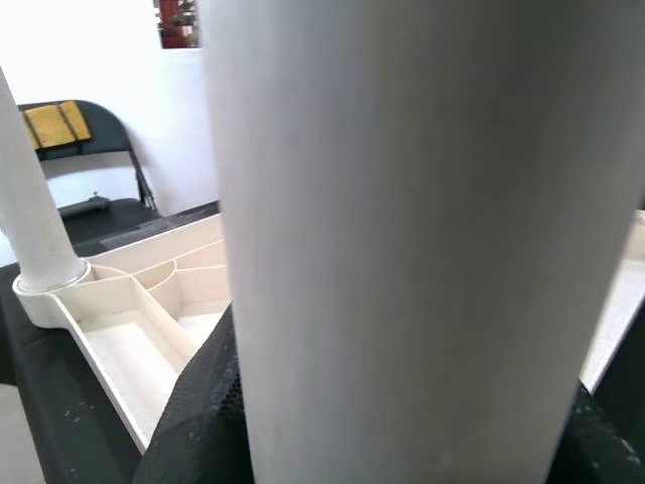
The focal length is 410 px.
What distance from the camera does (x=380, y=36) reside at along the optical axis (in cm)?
4.0

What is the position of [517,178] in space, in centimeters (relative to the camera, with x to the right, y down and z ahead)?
(2.1, -0.6, 4.3)

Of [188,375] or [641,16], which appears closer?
[641,16]

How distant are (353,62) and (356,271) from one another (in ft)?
0.075

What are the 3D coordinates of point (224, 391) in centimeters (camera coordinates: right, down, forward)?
(-1.5, 2.4, 6.2)

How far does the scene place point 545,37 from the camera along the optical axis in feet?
0.128

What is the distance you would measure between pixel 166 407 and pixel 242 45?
0.053 m

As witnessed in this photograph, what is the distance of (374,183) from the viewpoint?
4.4 centimetres

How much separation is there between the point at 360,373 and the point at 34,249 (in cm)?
37.9

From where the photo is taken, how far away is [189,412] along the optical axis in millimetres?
61

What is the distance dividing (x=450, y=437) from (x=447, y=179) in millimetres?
36

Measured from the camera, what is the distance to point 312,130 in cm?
4.4

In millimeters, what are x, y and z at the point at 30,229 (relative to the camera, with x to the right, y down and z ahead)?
(-242, -6, 340)

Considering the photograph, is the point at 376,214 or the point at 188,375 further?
the point at 188,375

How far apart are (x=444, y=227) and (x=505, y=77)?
0.64 inches

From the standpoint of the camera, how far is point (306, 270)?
1.94 inches

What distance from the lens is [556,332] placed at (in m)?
0.053

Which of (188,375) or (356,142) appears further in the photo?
(188,375)

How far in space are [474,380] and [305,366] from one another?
0.022 meters

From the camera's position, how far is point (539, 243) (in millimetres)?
47

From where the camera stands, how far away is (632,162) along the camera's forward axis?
4.6 cm
